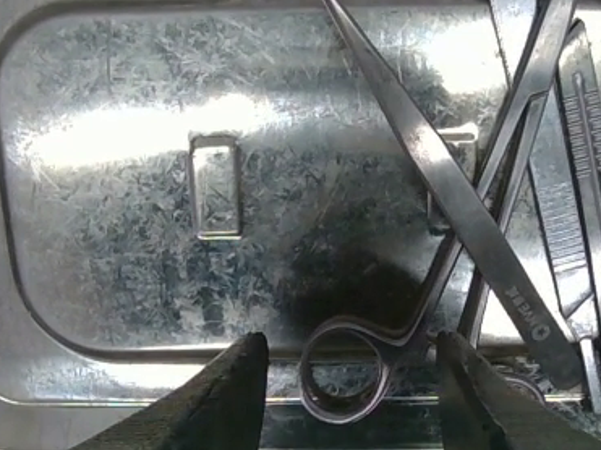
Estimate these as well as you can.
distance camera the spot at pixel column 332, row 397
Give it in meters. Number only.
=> 0.170
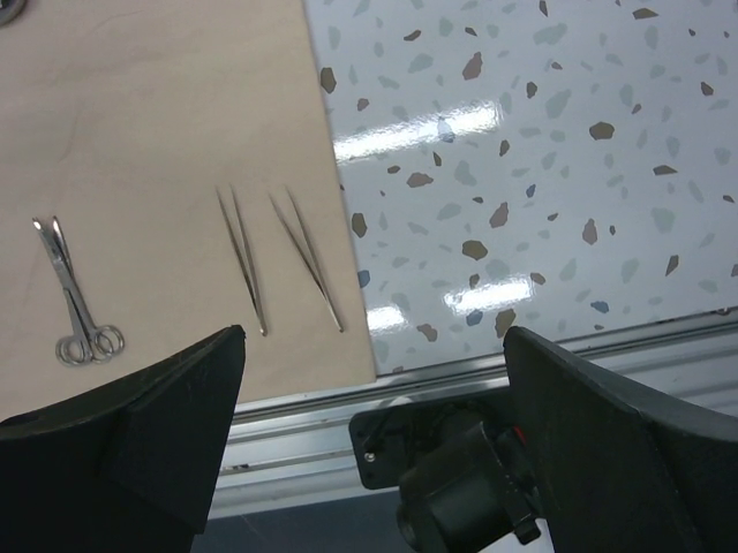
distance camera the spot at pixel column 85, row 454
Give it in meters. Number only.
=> 0.069
